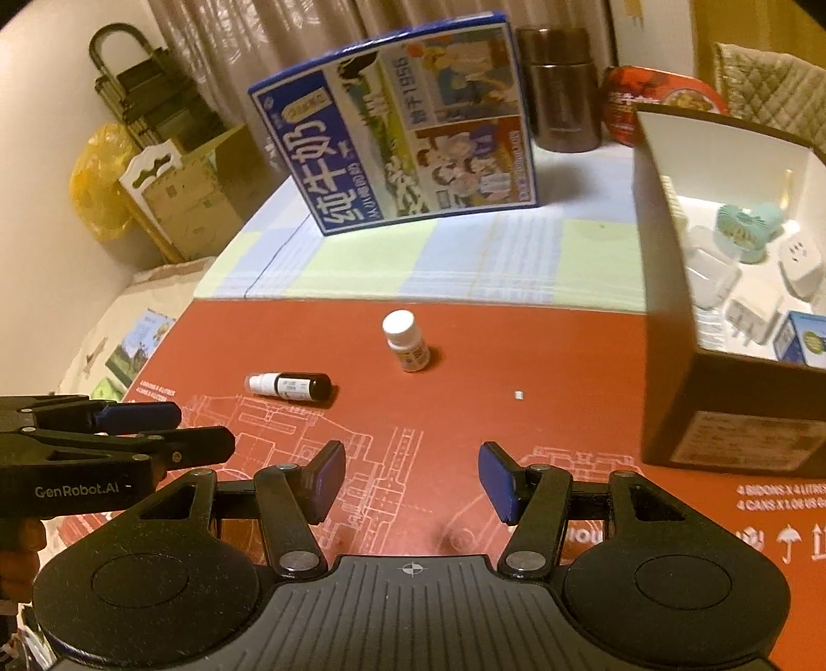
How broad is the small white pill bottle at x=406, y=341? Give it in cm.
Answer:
2.7 centimeters.
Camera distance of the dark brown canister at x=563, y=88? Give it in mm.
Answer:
398 millimeters.
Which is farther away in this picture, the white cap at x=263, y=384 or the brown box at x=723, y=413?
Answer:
The white cap.
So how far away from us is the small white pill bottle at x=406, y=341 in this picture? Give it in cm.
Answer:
28.8 centimeters.
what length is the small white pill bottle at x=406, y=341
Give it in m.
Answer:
0.053 meters.
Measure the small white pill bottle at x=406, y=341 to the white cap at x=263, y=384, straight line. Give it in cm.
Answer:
13.9 centimeters.
